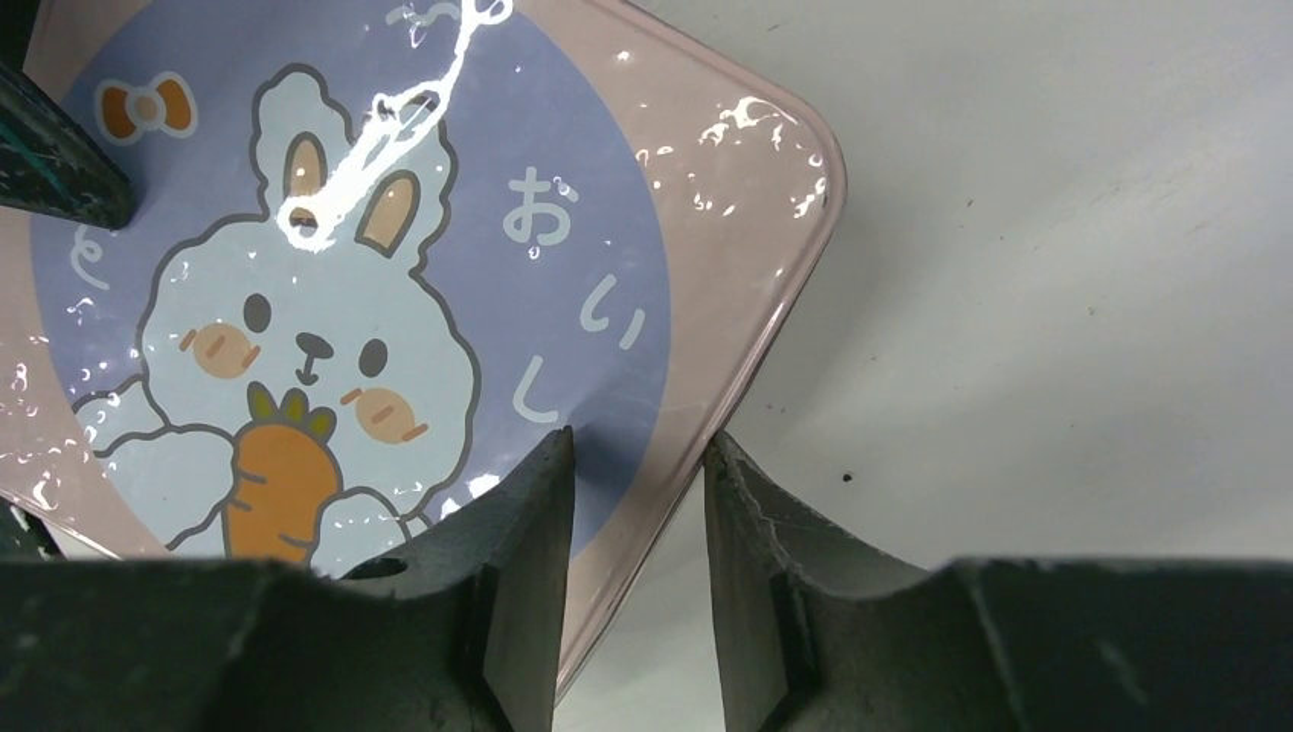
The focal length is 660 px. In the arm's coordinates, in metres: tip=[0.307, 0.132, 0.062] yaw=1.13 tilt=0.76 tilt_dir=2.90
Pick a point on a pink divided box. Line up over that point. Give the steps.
Pink divided box: at (468, 247)
Going straight down, the gripper lands at: (636, 442)
Error right in the image ≈ -0.036 m
Error up in the image ≈ 0.044 m
Image right, in the arm's axes = (cos(yaw), sin(yaw)) = (cos(1.13), sin(1.13)) = (0.427, 0.904)
Image up, in the arm's axes = (-sin(yaw), cos(yaw)) = (-0.904, 0.427)
Move = error right × image right + error up × image up = -0.036 × (0.427, 0.904) + 0.044 × (-0.904, 0.427) = (-0.055, -0.014) m
Goal = tip + move = (0.307, 0.132) + (-0.055, -0.014) = (0.252, 0.118) m
Distance to move = √((-0.055)² + (-0.014)²) = 0.057 m
Lined up before the move (within 0.02 m)? 0.057 ≥ 0.02, so no
